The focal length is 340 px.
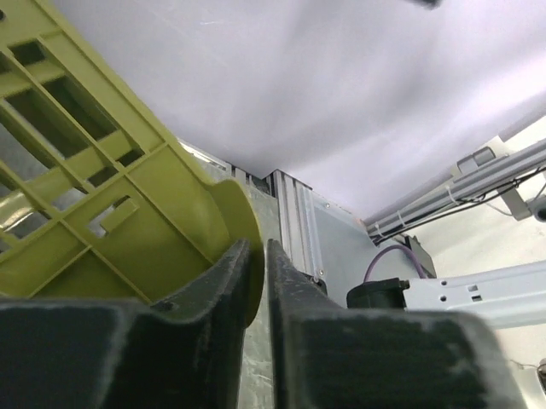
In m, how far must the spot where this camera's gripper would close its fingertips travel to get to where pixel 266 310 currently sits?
0.298

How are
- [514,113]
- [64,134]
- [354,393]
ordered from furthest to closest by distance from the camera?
1. [514,113]
2. [64,134]
3. [354,393]

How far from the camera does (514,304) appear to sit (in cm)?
30.2

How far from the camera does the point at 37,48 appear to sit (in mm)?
134

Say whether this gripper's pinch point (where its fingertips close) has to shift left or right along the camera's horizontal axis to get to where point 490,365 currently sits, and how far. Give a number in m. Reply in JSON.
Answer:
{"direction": "right", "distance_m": 0.019}

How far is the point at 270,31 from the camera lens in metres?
0.397

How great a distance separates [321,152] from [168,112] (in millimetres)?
253

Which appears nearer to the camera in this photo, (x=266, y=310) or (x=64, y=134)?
(x=64, y=134)

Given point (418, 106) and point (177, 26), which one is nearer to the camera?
point (177, 26)

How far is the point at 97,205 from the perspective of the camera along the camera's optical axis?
0.129 m

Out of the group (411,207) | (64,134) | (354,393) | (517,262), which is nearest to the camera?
(354,393)

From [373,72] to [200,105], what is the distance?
0.242 metres

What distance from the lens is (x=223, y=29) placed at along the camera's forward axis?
0.391m

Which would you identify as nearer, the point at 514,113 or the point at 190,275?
the point at 190,275

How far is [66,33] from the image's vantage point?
5.49 inches

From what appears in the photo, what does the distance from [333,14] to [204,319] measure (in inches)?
16.32

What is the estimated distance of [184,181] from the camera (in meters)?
0.154

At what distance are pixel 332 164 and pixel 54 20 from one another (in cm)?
49.8

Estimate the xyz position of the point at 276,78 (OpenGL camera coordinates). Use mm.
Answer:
(6, 173, -449)

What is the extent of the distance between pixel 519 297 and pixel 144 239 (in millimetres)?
332

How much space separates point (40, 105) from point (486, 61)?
539 millimetres

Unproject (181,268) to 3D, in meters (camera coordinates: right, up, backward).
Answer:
(-0.039, -0.027, -0.144)

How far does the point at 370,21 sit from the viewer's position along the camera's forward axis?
39.6 centimetres

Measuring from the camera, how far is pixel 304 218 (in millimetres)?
583

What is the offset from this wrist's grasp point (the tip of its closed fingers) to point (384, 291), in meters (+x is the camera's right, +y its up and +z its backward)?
(0.123, -0.075, -0.219)

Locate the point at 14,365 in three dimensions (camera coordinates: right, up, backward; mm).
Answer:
(-24, -15, -30)

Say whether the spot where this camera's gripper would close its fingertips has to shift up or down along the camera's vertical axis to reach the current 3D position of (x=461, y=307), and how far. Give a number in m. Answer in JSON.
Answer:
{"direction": "down", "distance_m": 0.080}
